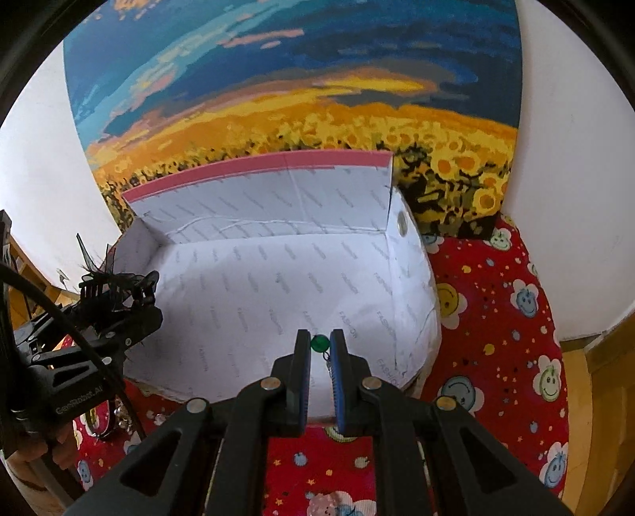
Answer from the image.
In this picture, how far from the camera is the spot at (340, 349)? Reply in plain English.
Depth: 9.8 cm.
Figure out whether the spot at (331, 420) or the spot at (149, 107) is nearer the camera. Reply in plain English.
The spot at (331, 420) is nearer.
Does the camera see the spot at (252, 375) at a greater distance than the spot at (281, 291)?
no
